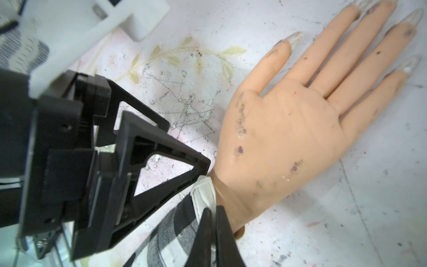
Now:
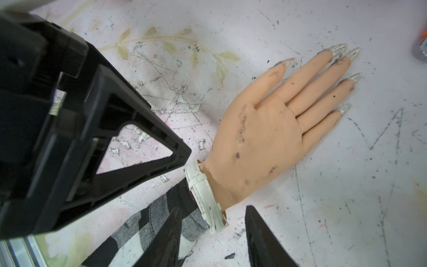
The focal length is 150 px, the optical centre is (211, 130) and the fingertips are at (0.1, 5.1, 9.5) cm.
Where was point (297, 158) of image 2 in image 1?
[338, 150]
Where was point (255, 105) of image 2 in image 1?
[259, 92]
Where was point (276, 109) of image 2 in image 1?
[289, 91]
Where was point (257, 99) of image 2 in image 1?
[259, 85]
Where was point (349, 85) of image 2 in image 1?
[402, 30]
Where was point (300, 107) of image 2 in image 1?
[326, 82]
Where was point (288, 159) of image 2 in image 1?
[320, 151]
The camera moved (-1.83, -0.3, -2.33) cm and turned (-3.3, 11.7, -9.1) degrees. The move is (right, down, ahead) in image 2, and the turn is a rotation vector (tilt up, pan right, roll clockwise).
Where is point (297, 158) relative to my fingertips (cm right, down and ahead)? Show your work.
In image 1: (338, 150)
Lens distortion: small
With the camera's turn undone = (338, 150) rotated by (3.3, -11.7, 9.1) degrees = (289, 154)
Parallax in x = 289 - 297 = -8 px, too small to triangulate
Estimated depth ≈ 15.0 cm
Right of the camera ≈ 8.7 cm
Down from the camera ≈ 2.6 cm
Offset = (right, down, depth) - fingertips = (8.7, 2.6, 15.0) - (0.1, 5.1, 9.5) = (8.6, -2.5, 5.5) cm
Is that point where the fingertips would close? no
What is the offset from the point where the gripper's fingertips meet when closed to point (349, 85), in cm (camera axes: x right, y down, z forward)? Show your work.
In image 1: (402, 30)
Lens distortion: small, but non-square pixels can throw off triangulation
Estimated depth ≈ 15.4 cm
Right of the camera ≈ 14.3 cm
Down from the camera ≈ -4.4 cm
Offset = (right, down, depth) - fingertips = (14.3, -4.4, 15.4) - (0.1, 5.1, 9.5) = (14.2, -9.5, 5.9) cm
Is that point where the fingertips would close? no
